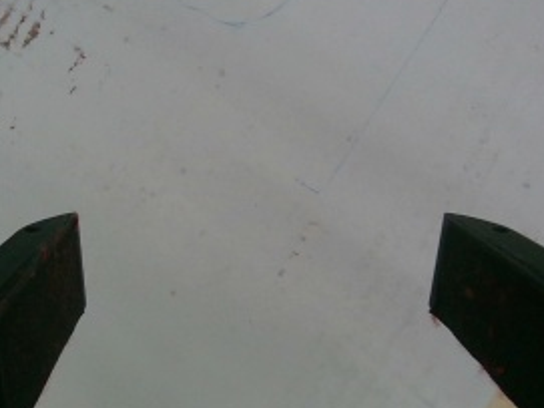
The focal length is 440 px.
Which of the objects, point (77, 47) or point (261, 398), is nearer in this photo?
point (261, 398)

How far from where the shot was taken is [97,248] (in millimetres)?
223

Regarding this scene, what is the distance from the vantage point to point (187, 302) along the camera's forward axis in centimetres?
22.0

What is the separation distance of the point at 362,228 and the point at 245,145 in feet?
0.237

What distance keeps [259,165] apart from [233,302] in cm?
7.1

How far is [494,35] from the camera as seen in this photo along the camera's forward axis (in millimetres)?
236

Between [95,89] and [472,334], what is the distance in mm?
218

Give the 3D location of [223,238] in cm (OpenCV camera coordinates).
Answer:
(-2.5, 1.8, 22.4)

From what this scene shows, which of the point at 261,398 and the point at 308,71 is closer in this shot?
the point at 261,398

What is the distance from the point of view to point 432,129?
231 mm

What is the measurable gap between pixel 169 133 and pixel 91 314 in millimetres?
105

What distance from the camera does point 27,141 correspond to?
230mm

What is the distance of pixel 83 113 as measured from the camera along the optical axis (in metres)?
0.232

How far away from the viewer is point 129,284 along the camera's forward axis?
0.725 feet

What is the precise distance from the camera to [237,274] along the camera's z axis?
222 millimetres

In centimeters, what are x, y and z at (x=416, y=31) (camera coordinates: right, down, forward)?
(7.3, -8.9, 23.7)

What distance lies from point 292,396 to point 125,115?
0.557 feet

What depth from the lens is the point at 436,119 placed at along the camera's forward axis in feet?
0.759

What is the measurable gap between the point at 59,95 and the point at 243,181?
0.381ft

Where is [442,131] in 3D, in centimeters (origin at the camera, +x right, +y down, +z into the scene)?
(8.4, -3.6, 23.0)
